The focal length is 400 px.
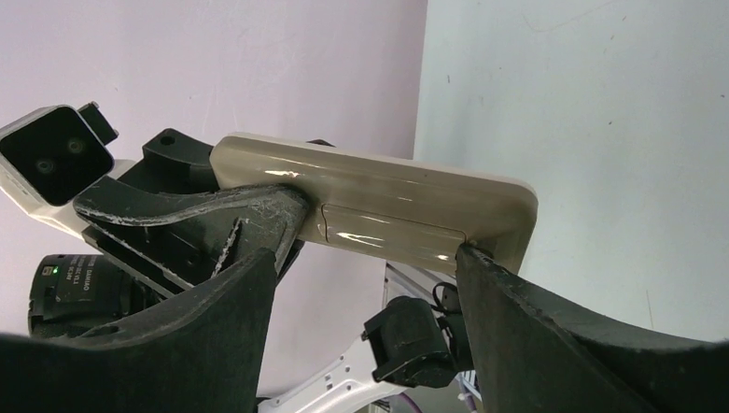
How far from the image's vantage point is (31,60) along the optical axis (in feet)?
1.766

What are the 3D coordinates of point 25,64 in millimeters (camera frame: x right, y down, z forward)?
(-454, -189, 537)

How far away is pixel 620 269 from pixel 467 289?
26.7 cm

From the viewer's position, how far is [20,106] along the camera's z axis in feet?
1.783

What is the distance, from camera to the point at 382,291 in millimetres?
777

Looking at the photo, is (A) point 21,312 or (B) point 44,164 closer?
(B) point 44,164

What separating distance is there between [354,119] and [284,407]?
459 millimetres

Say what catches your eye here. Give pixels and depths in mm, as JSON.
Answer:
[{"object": "cover", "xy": [393, 230], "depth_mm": 156}, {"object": "small printed label", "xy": [82, 281], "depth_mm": 257}, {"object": "remote", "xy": [370, 186], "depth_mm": 150}]

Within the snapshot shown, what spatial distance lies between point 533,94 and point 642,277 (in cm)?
21.3

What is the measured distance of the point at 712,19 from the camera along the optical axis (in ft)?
0.898

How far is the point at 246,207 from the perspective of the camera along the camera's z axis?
0.163m

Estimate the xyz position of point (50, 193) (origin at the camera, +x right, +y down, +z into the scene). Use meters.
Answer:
(-0.166, -0.007, 0.212)

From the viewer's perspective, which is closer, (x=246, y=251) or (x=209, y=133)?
(x=246, y=251)

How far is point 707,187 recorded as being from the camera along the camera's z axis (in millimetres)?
273

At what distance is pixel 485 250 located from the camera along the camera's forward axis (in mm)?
148

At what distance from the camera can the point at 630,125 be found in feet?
1.065

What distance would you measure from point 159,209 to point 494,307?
15.5 centimetres

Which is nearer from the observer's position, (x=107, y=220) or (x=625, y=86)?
(x=107, y=220)
